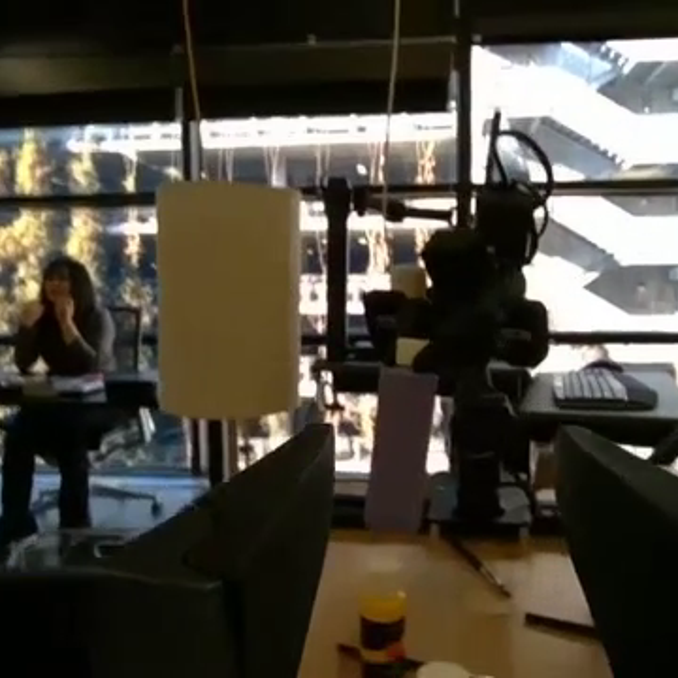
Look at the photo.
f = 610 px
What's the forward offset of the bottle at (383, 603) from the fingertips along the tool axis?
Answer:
Around 10.0 inches
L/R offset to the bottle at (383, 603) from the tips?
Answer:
Left 0.5 inches
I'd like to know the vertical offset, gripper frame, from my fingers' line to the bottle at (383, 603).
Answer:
Down 10.7 inches
